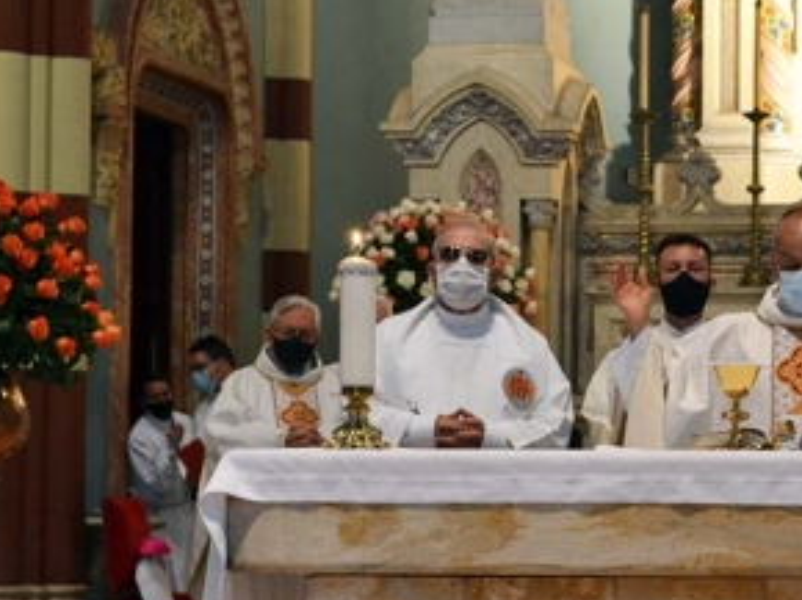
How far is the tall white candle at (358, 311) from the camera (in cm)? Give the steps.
Edge pixels: (358, 231), (358, 388)
Real size ≈ 38.3 cm
Size in the image = 388 − 231 = 157 px
Focal length ≈ 2720 px
Depth = focal length × real size ÷ size in the image = 2720 × 38.3 ÷ 157 = 663.5 cm
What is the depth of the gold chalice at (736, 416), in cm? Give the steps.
Edge pixels: (738, 363), (744, 449)
Real size ≈ 20.7 cm
Size in the image = √((744 − 738)² + (449 − 363)²) = 86 px
Depth = focal length × real size ÷ size in the image = 2720 × 20.7 ÷ 86 = 654.7 cm
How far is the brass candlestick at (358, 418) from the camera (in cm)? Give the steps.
Edge pixels: (326, 444), (389, 444)
Real size ≈ 15.3 cm
Size in the image = 389 − 326 = 63 px
Depth = focal length × real size ÷ size in the image = 2720 × 15.3 ÷ 63 = 660.6 cm
